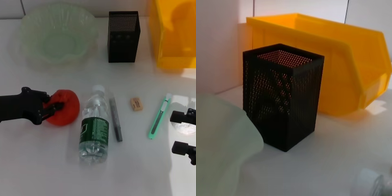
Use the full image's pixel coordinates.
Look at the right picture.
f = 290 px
What does the pen holder near 283,95 measure across? (in cm)
Maybe 10 cm.

How far is the trash can near 330,62 to the pen holder near 283,95? (in cm)
My estimate is 12 cm.

Tell me the distance from the viewpoint to the pen holder near 283,95. (in cm)
The depth is 33 cm.

What's the camera's distance to the trash can near 330,62? (in cm)
About 42 cm from the camera.

